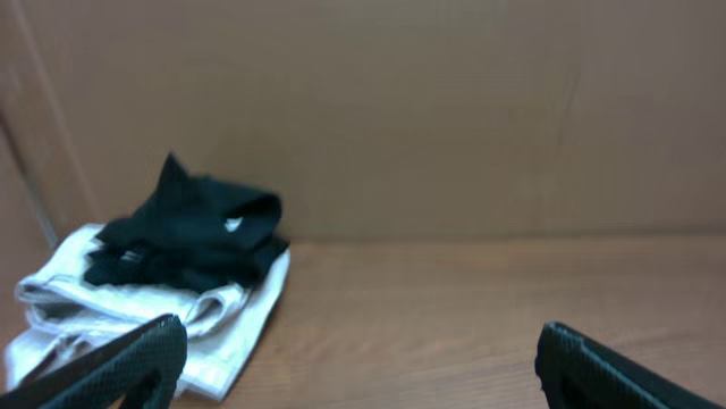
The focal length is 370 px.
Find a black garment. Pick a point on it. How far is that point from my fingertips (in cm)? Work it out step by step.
Where the fingertips would meet: at (360, 336), depth ~ 9.5 cm
Black garment: at (172, 248), depth ~ 42.1 cm
Ahead = object depth - fingertip depth = 42.1 - 9.5 = 32.6 cm
Right of the fingertips ~ -21.8 cm
Down from the fingertips ~ 1.5 cm
Distance = sqrt(ahead**2 + right**2 + down**2) = sqrt(32.6**2 + (-21.8)**2 + 1.5**2) = 39.2 cm
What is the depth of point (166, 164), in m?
0.469
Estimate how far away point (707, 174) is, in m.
0.672
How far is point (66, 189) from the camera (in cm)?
63.4
